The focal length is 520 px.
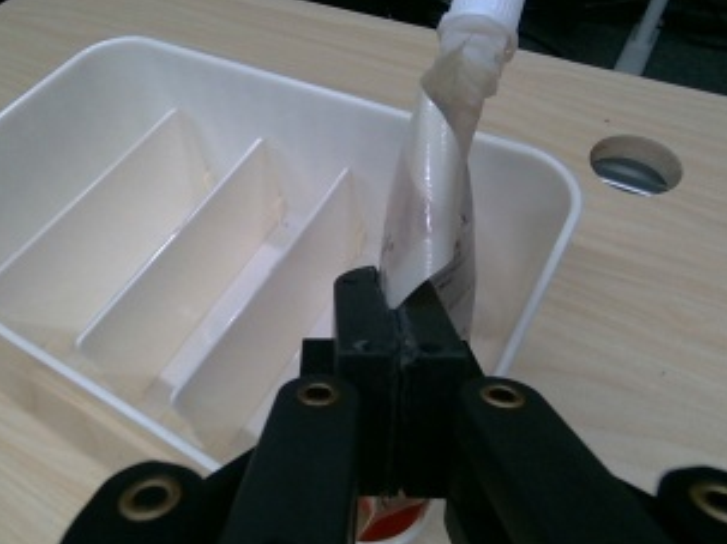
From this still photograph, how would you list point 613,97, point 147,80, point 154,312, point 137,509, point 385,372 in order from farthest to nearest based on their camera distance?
1. point 613,97
2. point 147,80
3. point 154,312
4. point 385,372
5. point 137,509

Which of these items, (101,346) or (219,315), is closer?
(101,346)

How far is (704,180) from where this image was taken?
302 millimetres

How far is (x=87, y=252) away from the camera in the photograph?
237 mm

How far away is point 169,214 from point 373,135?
129 mm

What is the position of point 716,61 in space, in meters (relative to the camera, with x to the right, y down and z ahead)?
(0.894, -0.538, 1.386)

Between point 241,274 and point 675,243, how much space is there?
225mm

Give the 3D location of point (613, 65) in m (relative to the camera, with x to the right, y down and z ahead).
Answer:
(0.649, -0.540, 1.404)

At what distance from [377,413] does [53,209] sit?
231 millimetres

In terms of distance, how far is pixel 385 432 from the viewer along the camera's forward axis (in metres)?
0.079

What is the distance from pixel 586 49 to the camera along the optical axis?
1453 millimetres

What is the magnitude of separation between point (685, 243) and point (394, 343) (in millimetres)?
256

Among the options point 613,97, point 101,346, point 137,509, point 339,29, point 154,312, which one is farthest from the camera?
point 339,29

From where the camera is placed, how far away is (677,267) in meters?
0.270

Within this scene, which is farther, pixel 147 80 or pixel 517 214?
pixel 147 80

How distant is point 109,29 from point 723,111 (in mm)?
457

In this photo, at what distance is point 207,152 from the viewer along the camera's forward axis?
27.7 cm

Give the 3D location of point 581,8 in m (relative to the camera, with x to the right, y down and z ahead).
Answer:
(0.603, -0.734, 1.486)

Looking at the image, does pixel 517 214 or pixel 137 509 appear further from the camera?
pixel 517 214

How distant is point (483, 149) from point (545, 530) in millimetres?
166

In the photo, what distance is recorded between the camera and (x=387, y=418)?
79 mm

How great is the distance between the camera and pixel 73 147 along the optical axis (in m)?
0.244

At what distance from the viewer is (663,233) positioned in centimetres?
28.3
